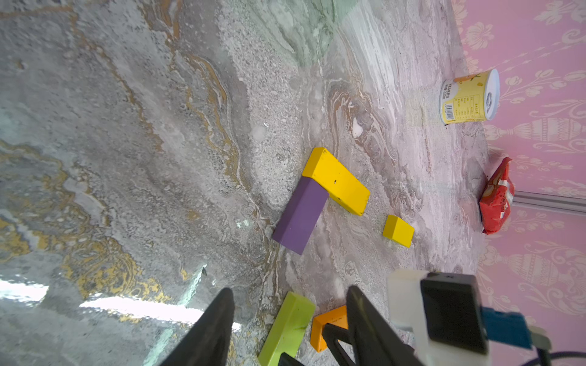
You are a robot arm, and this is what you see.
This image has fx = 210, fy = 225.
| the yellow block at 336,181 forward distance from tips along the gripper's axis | 4.6 inches |
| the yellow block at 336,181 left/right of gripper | Right |
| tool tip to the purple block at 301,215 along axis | 3.4 inches |
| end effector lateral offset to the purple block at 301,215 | 0.4 inches to the right |
